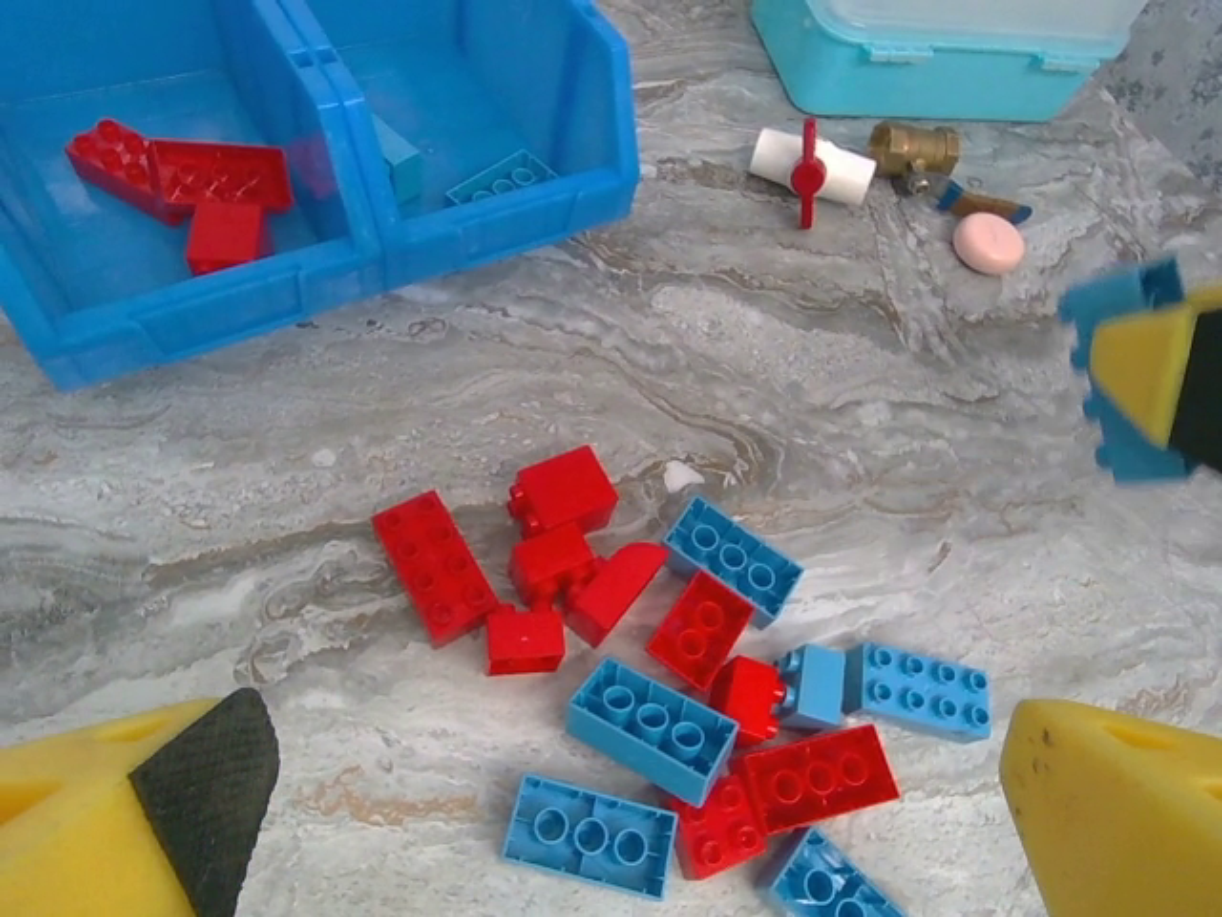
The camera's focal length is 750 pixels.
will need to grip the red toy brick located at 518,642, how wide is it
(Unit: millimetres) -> 31 mm.
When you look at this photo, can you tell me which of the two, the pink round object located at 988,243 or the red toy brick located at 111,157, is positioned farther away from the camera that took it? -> The pink round object.
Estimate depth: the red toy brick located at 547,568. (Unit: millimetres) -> 327 mm.
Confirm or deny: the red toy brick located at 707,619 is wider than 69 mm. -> No.
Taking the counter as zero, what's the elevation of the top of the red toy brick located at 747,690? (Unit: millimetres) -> 31 mm.
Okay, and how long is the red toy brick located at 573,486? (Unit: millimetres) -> 48 mm.
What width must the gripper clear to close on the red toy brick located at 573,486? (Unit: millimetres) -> 31 mm.
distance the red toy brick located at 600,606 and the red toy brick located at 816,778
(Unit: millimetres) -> 118 mm.
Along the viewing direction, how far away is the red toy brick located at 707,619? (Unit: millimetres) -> 347 mm.
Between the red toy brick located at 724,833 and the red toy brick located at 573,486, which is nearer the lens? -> The red toy brick located at 724,833.
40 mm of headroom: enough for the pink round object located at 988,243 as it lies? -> Yes.
